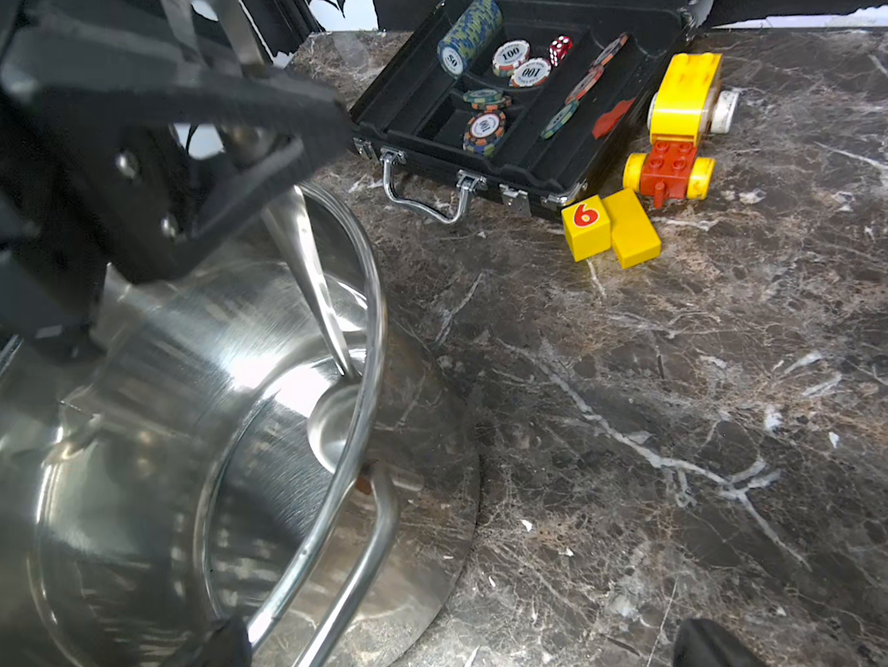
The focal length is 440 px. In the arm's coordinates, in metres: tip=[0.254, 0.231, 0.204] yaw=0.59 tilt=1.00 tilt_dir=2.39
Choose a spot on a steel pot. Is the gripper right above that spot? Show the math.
Steel pot: at (70, 490)
Where the gripper would land: (570, 639)
Gap right in the picture ≈ -0.287 m
Gap up in the picture ≈ 0.075 m
Picture right, in the arm's axes = (cos(yaw), sin(yaw)) = (cos(0.59), sin(0.59)) = (0.831, 0.556)
Picture up, in the arm's axes = (-sin(yaw), cos(yaw)) = (-0.556, 0.831)
Move = gap right × picture right + gap up × picture up = -0.287 × (0.831, 0.556) + 0.075 × (-0.556, 0.831) = (-0.280, -0.097) m
New position = tip + move = (0.254, 0.231) + (-0.280, -0.097) = (-0.026, 0.134) m
Length of the move = √((-0.280)² + (-0.097)²) = 0.296 m
Lined up (within 0.02 m)? 0.296 ≥ 0.02, so no
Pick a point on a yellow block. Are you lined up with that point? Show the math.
Yellow block: at (602, 226)
Where the gripper would land: (570, 639)
Gap right in the picture ≈ 0.057 m
Gap up in the picture ≈ 0.253 m
Picture right, in the arm's axes = (cos(yaw), sin(yaw)) = (cos(0.59), sin(0.59)) = (0.831, 0.556)
Picture up, in the arm's axes = (-sin(yaw), cos(yaw)) = (-0.556, 0.831)
Move = gap right × picture right + gap up × picture up = 0.057 × (0.831, 0.556) + 0.253 × (-0.556, 0.831) = (-0.093, 0.242) m
New position = tip + move = (0.254, 0.231) + (-0.093, 0.242) = (0.161, 0.473) m
Length of the move = √((-0.093)² + 0.242²) = 0.259 m
Lined up (within 0.02 m)? 0.259 ≥ 0.02, so no
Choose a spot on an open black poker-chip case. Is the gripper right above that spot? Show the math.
Open black poker-chip case: at (513, 150)
Where the gripper would land: (570, 639)
Gap right in the picture ≈ -0.004 m
Gap up in the picture ≈ 0.355 m
Picture right, in the arm's axes = (cos(yaw), sin(yaw)) = (cos(0.59), sin(0.59)) = (0.831, 0.556)
Picture up, in the arm's axes = (-sin(yaw), cos(yaw)) = (-0.556, 0.831)
Move = gap right × picture right + gap up × picture up = -0.004 × (0.831, 0.556) + 0.355 × (-0.556, 0.831) = (-0.201, 0.293) m
New position = tip + move = (0.254, 0.231) + (-0.201, 0.293) = (0.053, 0.524) m
Length of the move = √((-0.201)² + 0.293²) = 0.355 m
Lined up (within 0.02 m)? 0.355 ≥ 0.02, so no
